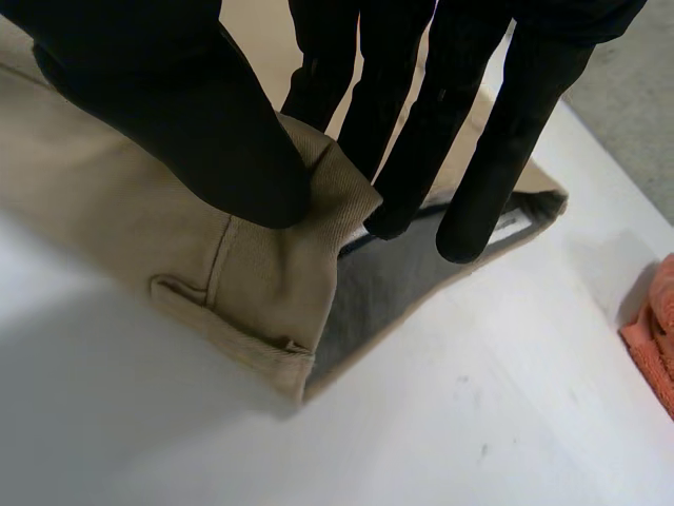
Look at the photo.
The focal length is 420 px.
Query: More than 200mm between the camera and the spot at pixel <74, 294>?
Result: no
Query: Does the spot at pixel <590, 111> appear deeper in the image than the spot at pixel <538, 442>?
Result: yes
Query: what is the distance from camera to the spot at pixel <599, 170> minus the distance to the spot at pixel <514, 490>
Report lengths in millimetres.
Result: 348mm
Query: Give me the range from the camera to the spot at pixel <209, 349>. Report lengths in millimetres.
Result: 153mm
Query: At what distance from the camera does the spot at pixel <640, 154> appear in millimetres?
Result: 601mm
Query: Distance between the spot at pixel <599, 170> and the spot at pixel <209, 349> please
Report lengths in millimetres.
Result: 574mm
